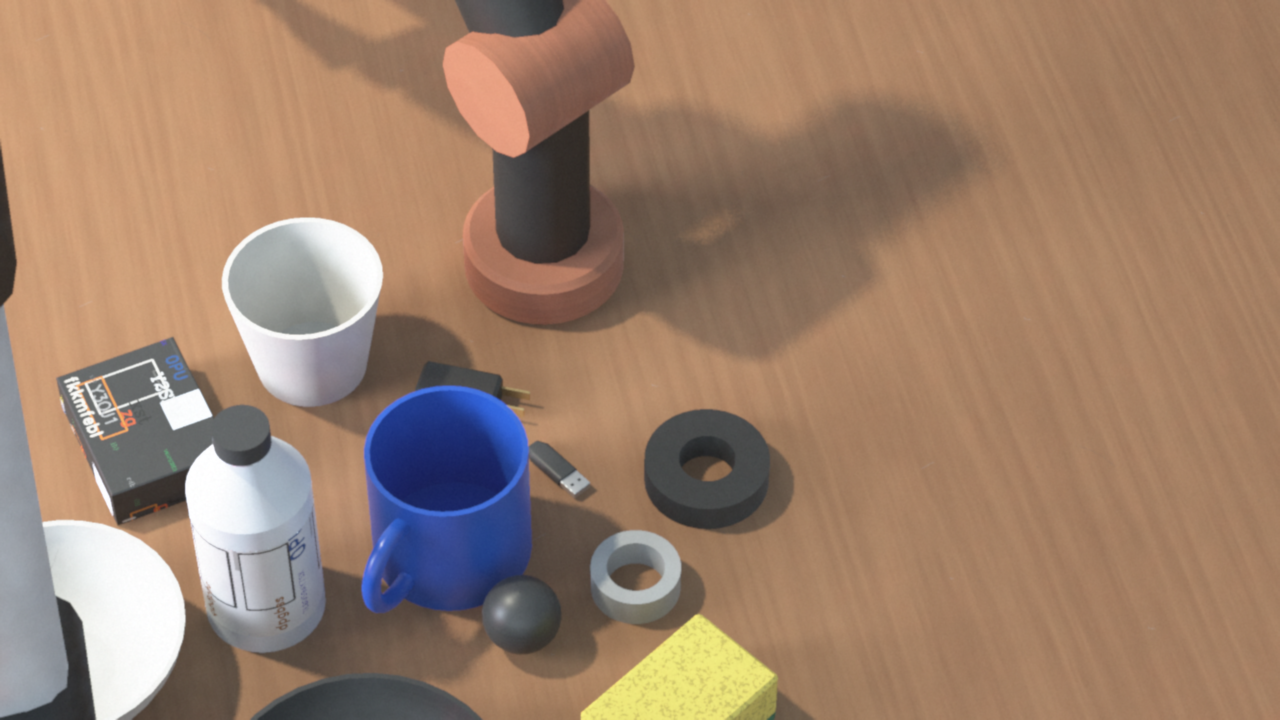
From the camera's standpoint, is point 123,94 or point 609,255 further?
point 123,94

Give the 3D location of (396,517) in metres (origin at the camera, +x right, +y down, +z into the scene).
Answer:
(-0.129, 0.084, 1.715)

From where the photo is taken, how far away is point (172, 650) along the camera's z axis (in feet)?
5.613

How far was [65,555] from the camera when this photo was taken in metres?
1.756

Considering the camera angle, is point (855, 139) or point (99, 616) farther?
point (855, 139)

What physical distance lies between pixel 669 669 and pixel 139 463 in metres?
0.326

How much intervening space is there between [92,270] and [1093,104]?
0.623 metres

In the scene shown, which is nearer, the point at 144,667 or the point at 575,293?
the point at 144,667

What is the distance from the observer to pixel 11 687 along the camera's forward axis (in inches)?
57.44

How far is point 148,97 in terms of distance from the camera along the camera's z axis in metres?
2.010

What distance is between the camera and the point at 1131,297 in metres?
1.912

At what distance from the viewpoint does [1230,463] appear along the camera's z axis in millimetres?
1835

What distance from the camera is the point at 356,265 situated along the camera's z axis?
1849mm

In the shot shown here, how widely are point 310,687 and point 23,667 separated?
0.851 feet

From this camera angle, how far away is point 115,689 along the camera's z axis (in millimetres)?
1729

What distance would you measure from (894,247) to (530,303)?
226mm

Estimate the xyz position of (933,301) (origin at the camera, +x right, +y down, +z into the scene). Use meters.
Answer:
(0.173, -0.035, 1.909)
